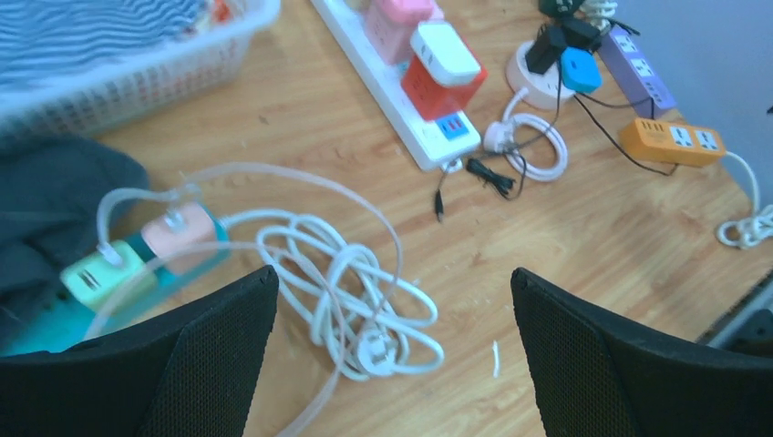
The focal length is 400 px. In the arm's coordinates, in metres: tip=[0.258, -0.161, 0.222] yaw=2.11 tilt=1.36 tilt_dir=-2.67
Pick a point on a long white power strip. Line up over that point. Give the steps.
Long white power strip: at (438, 140)
Going straight down, the gripper lands at: (318, 355)
Gap right in the image ≈ 0.102 m
Gap up in the image ≈ 0.227 m
Image right, in the arm's axes = (cos(yaw), sin(yaw)) = (cos(2.11), sin(2.11)) = (-0.513, 0.858)
Image up, in the arm's axes = (-sin(yaw), cos(yaw)) = (-0.858, -0.513)
Move = gap right × image right + gap up × image up = 0.102 × (-0.513, 0.858) + 0.227 × (-0.858, -0.513) = (-0.247, -0.029) m
Target = tip + move = (0.258, -0.161) + (-0.247, -0.029) = (0.011, -0.190) m
Length of the move = √((-0.247)² + (-0.029)²) = 0.249 m
Already lined up (within 0.02 m)? 0.249 ≥ 0.02, so no
